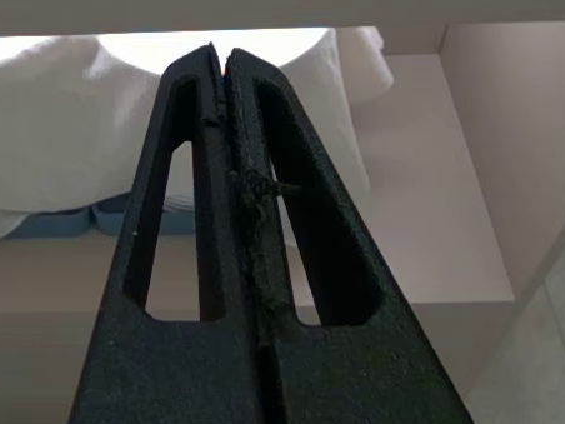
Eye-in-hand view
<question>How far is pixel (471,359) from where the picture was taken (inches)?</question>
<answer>About 39.5in.</answer>
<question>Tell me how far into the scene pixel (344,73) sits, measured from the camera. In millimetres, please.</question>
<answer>The depth is 788mm.</answer>
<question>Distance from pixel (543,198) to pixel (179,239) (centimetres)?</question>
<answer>36.1cm or so.</answer>
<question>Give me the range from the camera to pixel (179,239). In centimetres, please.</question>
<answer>87.6cm.</answer>
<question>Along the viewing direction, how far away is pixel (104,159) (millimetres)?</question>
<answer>Roughly 748mm from the viewpoint.</answer>
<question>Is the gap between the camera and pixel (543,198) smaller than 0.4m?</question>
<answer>No</answer>
